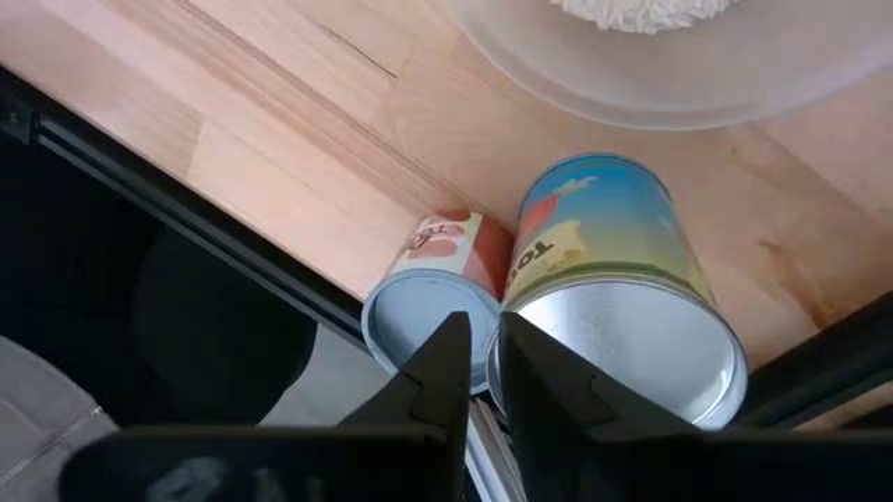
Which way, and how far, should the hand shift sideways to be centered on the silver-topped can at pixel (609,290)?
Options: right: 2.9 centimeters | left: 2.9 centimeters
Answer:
right: 2.9 centimeters
